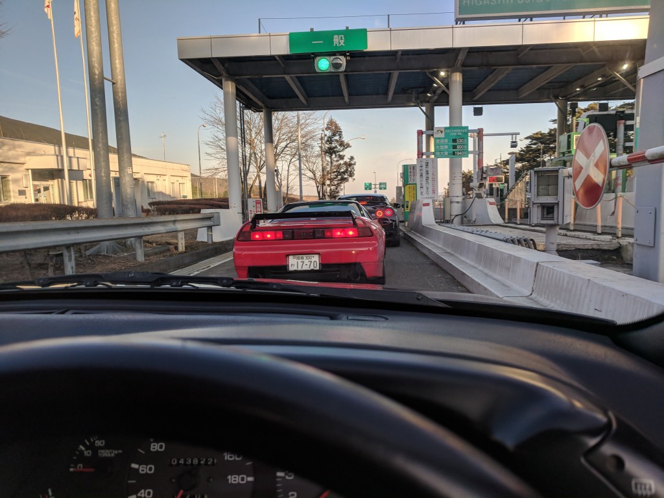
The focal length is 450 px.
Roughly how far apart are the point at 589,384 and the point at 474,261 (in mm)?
6624

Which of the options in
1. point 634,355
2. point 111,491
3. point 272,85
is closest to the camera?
point 111,491

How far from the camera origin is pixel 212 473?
103 cm

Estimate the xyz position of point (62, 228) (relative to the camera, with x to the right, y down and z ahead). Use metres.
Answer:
(-3.86, -0.29, 6.44)

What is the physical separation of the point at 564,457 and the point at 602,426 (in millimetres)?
116

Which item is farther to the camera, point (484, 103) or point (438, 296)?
point (484, 103)

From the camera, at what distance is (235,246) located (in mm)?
5477

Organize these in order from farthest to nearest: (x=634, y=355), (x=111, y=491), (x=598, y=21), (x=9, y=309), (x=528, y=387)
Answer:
(x=598, y=21), (x=9, y=309), (x=634, y=355), (x=111, y=491), (x=528, y=387)

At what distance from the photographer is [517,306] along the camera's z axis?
1744 millimetres

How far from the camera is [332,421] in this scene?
2.17 ft

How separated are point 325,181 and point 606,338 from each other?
178ft

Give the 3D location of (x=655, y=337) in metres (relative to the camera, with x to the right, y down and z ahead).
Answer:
(0.97, 0.26, 1.34)

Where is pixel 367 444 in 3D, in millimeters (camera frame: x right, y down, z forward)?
(52, 281, 645)

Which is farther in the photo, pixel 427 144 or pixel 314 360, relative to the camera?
pixel 427 144

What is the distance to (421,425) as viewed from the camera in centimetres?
69

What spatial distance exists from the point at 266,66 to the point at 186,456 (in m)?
18.6

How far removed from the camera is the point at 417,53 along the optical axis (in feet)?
57.7

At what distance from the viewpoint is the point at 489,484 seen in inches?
25.8

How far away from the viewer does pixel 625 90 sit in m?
23.7

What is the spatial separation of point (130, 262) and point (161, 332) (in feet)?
28.3

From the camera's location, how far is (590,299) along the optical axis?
348 cm

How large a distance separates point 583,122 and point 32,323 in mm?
17788
